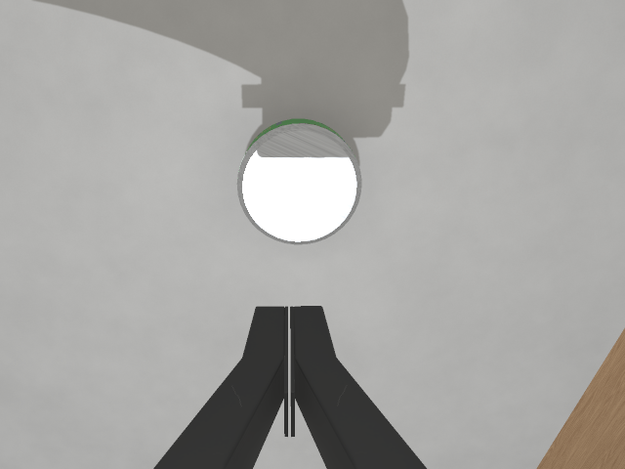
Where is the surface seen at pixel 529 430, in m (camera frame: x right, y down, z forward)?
(0.212, 0.192, 0.424)

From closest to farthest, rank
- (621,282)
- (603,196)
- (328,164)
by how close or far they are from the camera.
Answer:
(328,164) < (603,196) < (621,282)

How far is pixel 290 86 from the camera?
291mm

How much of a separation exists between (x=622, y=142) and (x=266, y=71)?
0.868 ft

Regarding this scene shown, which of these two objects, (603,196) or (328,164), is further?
(603,196)

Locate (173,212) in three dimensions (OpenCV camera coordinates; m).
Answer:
(-0.108, -0.017, 0.319)

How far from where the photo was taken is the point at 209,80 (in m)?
0.286

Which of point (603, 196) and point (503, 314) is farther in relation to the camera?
point (503, 314)

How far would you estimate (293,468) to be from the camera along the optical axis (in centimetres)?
42.7

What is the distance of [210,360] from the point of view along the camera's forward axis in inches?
14.66

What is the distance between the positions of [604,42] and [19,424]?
1.895ft

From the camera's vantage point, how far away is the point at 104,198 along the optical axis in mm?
312

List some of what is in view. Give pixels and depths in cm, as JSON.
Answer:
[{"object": "can", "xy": [299, 182], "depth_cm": 28.1}]

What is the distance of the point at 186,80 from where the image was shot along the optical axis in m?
0.285

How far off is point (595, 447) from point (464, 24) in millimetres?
1812

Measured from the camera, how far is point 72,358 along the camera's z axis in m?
0.364

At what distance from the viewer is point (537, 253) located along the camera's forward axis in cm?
35.1

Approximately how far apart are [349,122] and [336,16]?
69 millimetres
